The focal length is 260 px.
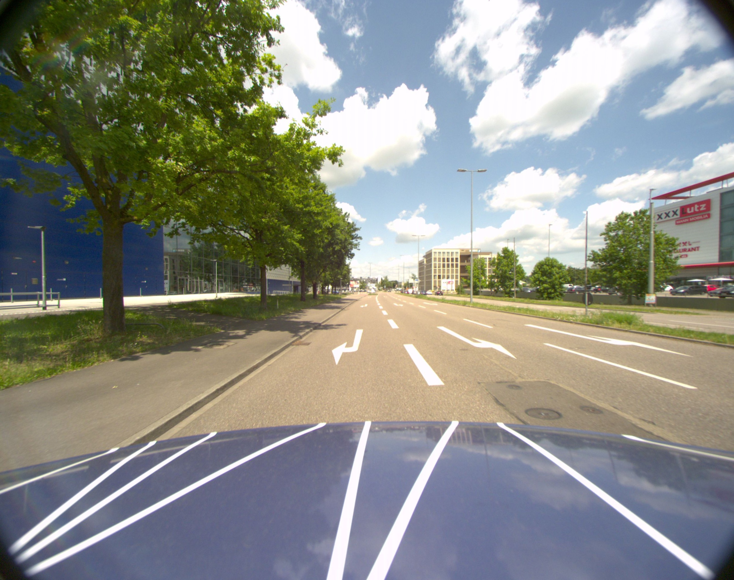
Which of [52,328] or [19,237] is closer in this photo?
[52,328]

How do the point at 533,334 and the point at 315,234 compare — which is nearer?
the point at 533,334

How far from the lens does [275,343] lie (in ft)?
26.4

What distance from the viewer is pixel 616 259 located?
27.6 metres

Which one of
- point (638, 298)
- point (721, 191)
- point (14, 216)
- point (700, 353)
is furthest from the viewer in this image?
point (721, 191)

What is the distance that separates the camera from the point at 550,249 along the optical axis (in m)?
48.7

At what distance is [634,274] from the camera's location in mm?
26386

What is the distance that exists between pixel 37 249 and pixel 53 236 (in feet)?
4.65

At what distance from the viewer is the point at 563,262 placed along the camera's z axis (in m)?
39.8

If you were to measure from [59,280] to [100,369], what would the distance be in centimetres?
2329

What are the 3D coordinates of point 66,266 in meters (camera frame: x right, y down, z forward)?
(-23.59, -2.10, 20.14)

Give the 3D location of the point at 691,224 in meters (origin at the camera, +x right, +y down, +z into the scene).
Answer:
(86.81, -18.31, 69.17)

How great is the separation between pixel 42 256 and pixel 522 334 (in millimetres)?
30722

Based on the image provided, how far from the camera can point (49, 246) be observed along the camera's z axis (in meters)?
19.1

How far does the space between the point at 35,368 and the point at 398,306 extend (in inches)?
876

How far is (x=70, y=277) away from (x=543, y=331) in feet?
105

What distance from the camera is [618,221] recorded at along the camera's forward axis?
1087 inches

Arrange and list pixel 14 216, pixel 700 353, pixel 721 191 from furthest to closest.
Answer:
pixel 721 191
pixel 14 216
pixel 700 353

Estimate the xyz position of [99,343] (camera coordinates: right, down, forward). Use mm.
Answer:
(-7519, 1413, 7200)

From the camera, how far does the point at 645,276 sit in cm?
2578

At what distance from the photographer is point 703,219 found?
66.7 meters

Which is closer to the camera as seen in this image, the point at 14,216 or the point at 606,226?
the point at 14,216

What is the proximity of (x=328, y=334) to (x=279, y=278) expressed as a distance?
212 feet
